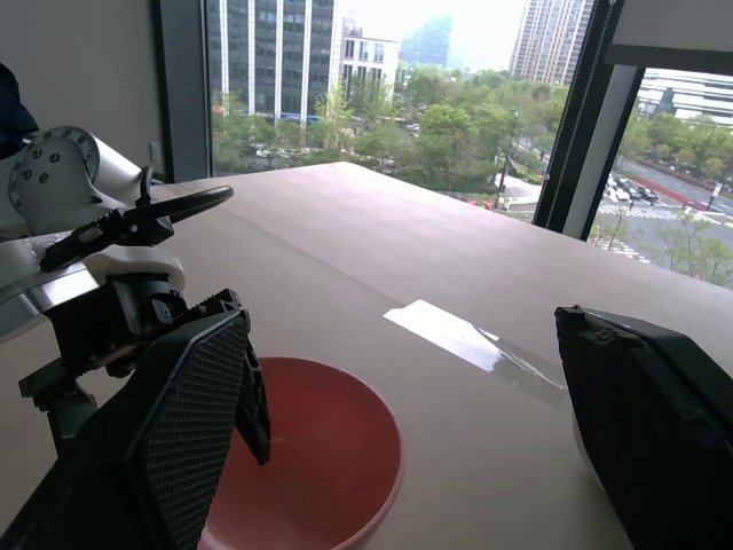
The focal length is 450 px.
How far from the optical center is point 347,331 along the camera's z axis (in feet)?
1.33

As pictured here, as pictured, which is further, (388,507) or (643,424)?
(388,507)

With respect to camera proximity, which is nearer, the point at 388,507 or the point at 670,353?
the point at 670,353

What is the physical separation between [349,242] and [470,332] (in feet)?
0.75

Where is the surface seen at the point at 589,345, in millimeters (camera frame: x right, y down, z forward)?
(43, 13, 84)

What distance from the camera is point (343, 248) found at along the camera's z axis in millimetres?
575

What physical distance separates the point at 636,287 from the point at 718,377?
23.63 inches

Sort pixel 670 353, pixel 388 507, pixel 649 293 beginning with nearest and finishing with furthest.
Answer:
pixel 670 353, pixel 388 507, pixel 649 293

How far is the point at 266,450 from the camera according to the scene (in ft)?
0.75

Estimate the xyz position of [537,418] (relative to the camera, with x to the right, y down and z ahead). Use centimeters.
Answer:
(13.1, 10.6, 33.0)

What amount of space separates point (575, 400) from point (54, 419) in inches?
8.77

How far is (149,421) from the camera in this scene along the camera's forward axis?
6.1cm

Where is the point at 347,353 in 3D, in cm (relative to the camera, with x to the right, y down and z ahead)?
(-1.0, 6.5, 37.4)

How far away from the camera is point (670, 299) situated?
557 mm

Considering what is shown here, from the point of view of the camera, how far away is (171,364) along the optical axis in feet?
0.23

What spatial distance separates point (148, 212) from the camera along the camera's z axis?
195 mm

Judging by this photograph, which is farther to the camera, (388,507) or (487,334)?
(487,334)

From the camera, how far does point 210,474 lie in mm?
78

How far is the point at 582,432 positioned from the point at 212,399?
0.07 meters

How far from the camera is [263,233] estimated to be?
588mm

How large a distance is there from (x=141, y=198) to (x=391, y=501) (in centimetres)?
19.8

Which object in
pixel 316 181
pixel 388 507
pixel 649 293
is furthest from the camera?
pixel 316 181

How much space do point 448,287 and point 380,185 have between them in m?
0.38
